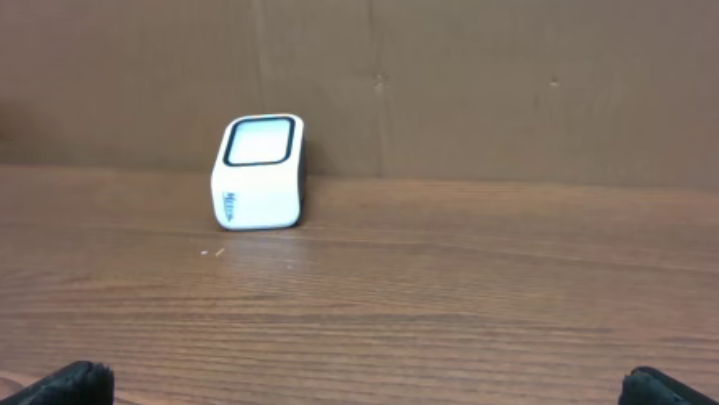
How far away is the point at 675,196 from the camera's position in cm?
55.4

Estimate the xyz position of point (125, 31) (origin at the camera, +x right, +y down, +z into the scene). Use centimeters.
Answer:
(-30.1, -21.9, 68.0)

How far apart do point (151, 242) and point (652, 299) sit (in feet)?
1.54

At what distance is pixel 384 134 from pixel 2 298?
1.382 ft

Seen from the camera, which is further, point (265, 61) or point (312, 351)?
point (265, 61)

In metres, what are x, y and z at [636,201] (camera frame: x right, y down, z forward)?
(0.291, -0.001, 0.549)

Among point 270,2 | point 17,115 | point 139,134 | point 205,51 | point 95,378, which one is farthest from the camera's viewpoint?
point 17,115

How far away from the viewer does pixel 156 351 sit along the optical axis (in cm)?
39.6

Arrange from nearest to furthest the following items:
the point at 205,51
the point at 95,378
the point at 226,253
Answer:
the point at 95,378, the point at 226,253, the point at 205,51

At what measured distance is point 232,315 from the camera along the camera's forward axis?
42.9 centimetres

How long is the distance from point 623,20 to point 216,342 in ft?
1.56

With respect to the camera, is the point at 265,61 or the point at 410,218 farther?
the point at 265,61

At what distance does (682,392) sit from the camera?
7.8 cm

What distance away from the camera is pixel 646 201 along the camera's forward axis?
54.7 centimetres

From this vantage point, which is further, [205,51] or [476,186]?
[205,51]

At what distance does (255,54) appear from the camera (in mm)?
640

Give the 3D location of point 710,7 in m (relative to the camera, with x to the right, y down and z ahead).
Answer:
(0.328, -0.183, 0.484)

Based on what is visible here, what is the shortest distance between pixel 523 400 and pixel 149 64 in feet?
1.98

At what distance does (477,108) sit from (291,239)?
0.25 m

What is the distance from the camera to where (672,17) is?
1.633 ft

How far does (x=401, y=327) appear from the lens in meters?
0.40

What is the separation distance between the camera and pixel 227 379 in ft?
1.19

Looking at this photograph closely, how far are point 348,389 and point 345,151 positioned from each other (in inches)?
14.44
